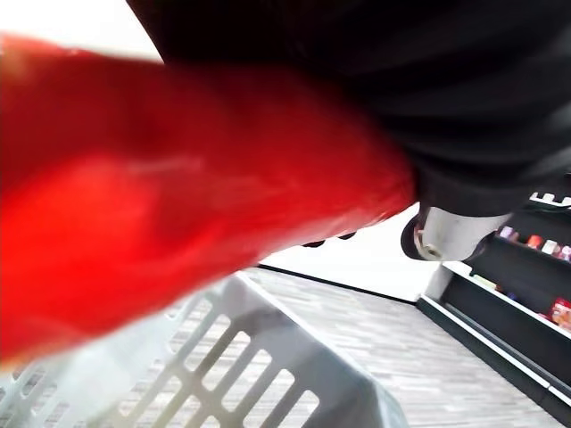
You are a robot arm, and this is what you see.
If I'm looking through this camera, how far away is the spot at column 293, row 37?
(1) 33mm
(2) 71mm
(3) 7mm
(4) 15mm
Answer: 2
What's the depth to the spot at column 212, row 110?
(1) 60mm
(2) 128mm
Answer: 1
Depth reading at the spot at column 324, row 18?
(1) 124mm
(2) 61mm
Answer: 2
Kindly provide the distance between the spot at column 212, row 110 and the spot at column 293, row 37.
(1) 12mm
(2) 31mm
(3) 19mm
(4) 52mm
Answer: 2
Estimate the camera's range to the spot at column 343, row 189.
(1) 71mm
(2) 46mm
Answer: 1
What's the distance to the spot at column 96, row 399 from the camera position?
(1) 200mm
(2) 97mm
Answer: 1
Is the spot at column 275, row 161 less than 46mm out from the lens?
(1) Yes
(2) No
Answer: 2
